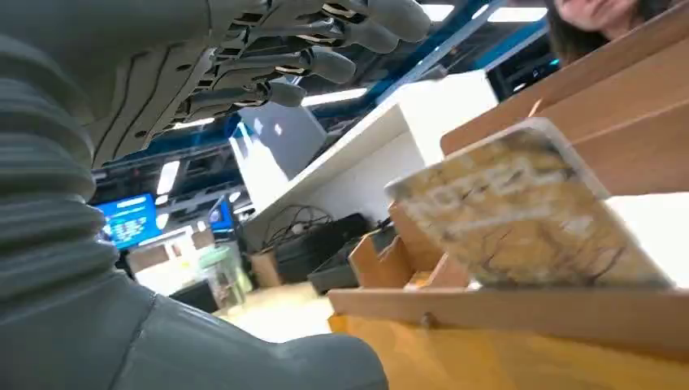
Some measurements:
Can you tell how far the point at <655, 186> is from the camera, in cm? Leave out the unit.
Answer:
13.1
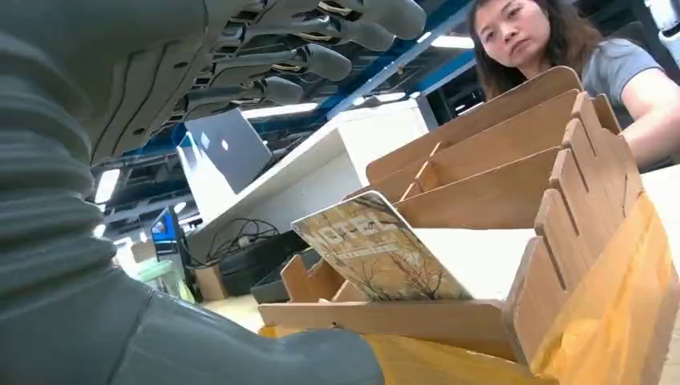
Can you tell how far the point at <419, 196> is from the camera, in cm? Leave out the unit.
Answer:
20.4
